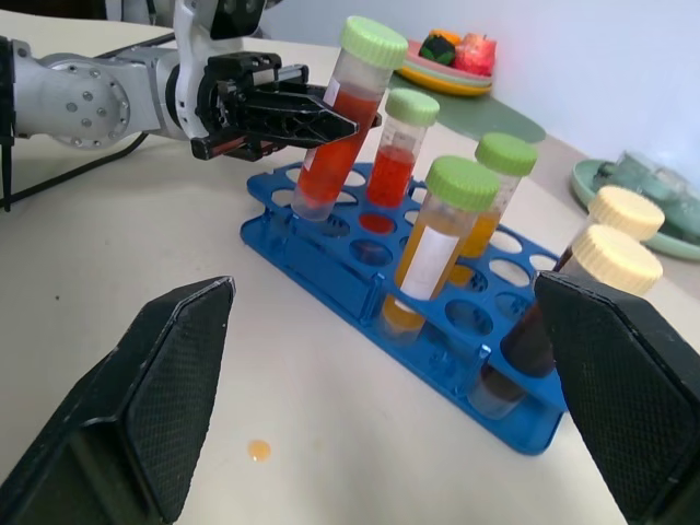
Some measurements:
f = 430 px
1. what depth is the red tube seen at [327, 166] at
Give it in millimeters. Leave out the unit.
247
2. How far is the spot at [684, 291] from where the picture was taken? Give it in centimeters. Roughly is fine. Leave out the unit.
40
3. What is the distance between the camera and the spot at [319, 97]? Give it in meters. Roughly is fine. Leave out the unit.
0.25
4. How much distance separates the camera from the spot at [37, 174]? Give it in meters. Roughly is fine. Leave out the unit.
0.32
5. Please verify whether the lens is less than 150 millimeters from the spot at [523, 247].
Nope
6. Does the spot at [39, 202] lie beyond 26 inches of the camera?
Nope
